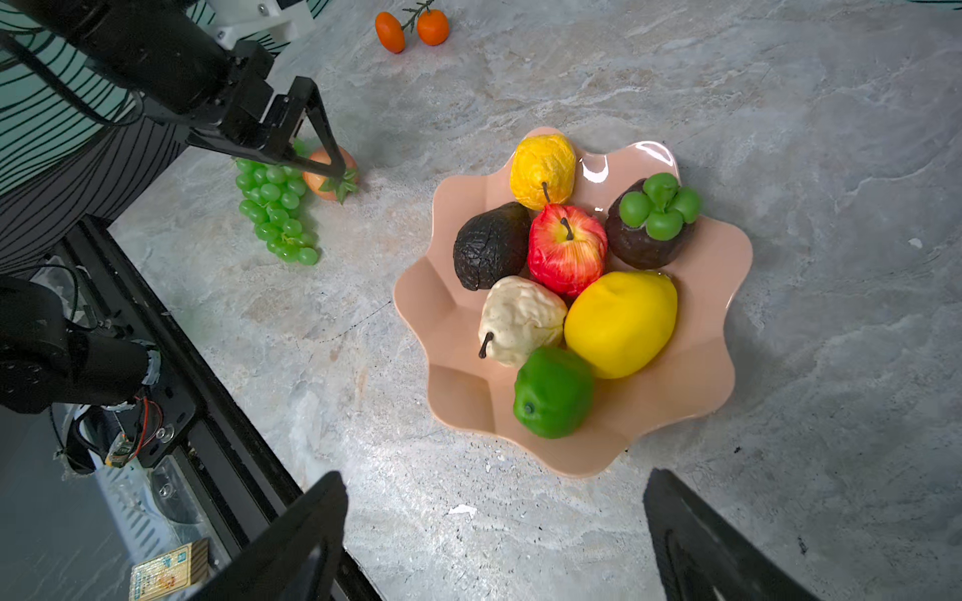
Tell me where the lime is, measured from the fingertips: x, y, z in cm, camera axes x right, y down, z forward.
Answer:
3.5, 0.2, 10.2
